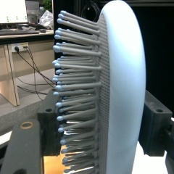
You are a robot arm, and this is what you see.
Operator: Give the 3D distance separating the spot at (160, 90) and the spot at (126, 55).
Robot: approx. 1.186 metres
Operator: Give the 3D distance separating the spot at (119, 44) and the spot at (149, 51).
Robot: approx. 1.148 metres
Operator: Give the 3D distance separating the spot at (90, 124) and the spot at (9, 14).
Robot: approx. 1.990 metres
